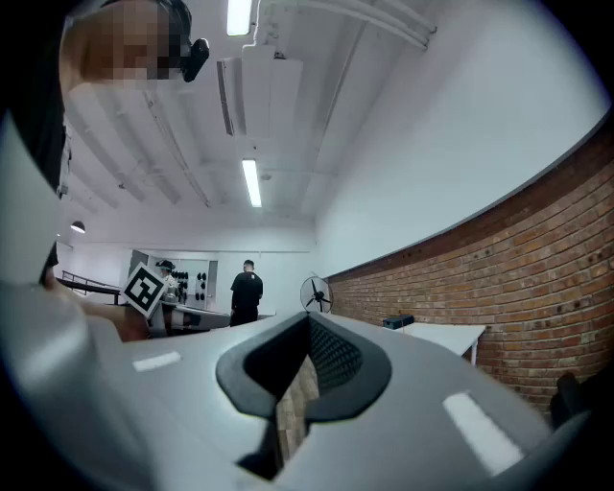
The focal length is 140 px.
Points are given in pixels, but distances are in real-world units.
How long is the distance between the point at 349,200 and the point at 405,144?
110.1cm

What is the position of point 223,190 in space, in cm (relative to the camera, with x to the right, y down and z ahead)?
(-205.5, -125.4, 302.7)

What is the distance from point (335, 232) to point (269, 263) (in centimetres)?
173.9

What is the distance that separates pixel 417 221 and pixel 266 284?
307.1 centimetres

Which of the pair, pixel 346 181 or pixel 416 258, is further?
pixel 346 181

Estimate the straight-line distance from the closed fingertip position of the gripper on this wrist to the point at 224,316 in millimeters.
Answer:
203

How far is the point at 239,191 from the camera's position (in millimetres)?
3112

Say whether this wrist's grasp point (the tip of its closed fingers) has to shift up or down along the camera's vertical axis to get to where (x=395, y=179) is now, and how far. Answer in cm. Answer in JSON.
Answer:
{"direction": "up", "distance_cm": 63.0}

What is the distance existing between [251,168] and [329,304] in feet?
8.873

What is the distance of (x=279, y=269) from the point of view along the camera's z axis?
10.892ft

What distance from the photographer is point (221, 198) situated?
3322 mm

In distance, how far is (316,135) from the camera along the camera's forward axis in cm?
189.1

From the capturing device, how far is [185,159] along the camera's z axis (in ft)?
6.430

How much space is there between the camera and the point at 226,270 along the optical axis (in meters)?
3.081

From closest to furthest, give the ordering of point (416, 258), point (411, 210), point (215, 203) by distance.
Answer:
1. point (411, 210)
2. point (416, 258)
3. point (215, 203)

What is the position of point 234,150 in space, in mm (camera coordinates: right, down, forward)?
(-1296, -1608, 2084)

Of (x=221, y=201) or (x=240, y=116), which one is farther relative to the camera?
(x=221, y=201)

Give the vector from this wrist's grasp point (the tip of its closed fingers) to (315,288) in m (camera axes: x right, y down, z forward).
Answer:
(0.112, 0.822, 2.630)

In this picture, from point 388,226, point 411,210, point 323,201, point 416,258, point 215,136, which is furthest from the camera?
point 323,201

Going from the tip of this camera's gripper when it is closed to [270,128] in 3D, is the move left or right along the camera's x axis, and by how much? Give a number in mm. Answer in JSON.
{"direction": "left", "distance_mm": 441}

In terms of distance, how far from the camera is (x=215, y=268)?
330.6cm

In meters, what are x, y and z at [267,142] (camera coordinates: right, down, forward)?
(-0.673, -1.595, 1.972)

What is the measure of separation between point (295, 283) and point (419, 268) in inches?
105.06

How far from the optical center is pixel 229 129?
124.2cm

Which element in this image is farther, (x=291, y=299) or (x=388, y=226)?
(x=291, y=299)

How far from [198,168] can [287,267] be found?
282.4 cm

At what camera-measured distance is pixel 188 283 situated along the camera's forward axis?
124.03 inches
